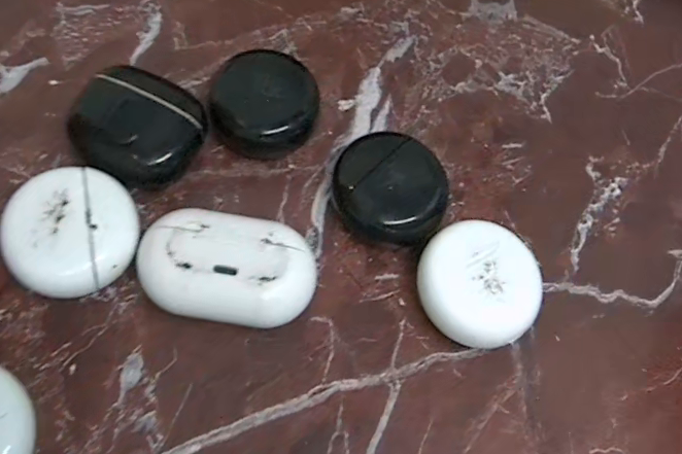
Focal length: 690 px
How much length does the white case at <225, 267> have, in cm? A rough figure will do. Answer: 7 cm
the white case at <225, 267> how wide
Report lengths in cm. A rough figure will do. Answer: 4 cm
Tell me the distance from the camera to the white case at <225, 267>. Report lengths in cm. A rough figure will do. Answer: 26 cm
